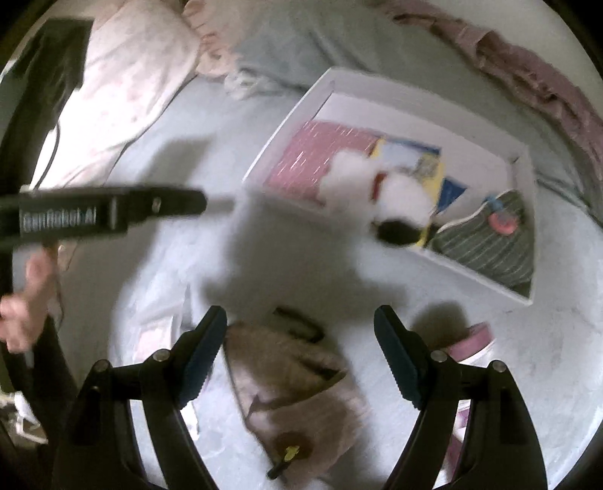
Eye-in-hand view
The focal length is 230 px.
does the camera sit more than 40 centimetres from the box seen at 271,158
No.

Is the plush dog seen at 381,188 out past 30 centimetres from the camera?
No.

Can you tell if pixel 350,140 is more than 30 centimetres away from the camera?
No.

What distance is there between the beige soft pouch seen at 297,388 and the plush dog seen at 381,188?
Approx. 13.5 centimetres.

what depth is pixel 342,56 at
Approx. 22.2 centimetres.

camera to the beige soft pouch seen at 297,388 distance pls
Approx. 11.7 centimetres.

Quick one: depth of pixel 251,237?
Approx. 20.9 centimetres.

